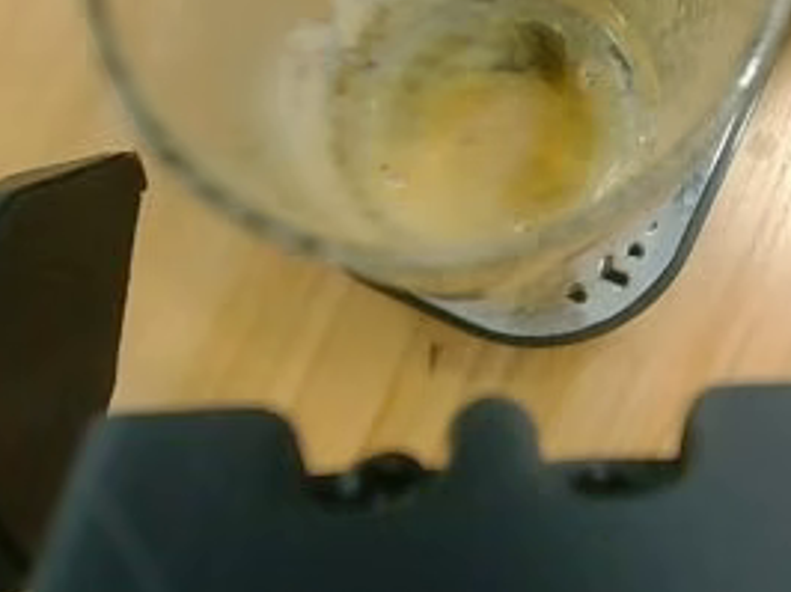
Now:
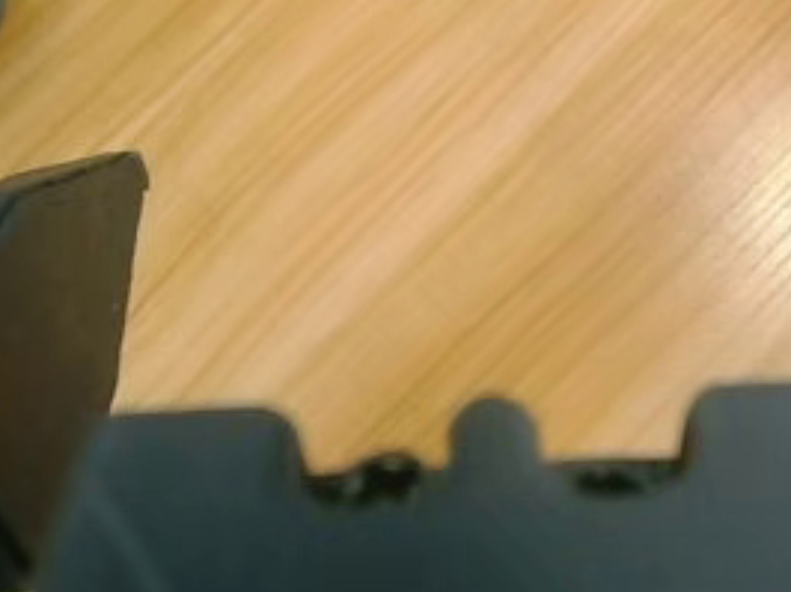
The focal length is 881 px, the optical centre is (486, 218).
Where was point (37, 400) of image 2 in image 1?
on the gripper
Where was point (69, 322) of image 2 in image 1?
on the gripper
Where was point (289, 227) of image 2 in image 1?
out of view
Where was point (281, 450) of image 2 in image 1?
on the gripper
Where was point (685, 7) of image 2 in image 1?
out of view
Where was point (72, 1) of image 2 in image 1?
out of view
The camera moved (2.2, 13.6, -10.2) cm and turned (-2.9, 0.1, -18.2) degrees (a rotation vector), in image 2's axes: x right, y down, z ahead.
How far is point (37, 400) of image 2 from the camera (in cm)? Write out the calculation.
Match in image 1: it moves with the camera, so can't triangulate
Depth by eye ≈ 9.0 cm
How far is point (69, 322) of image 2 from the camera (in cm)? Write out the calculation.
Match in image 1: it moves with the camera, so can't triangulate
Depth by eye ≈ 9.8 cm
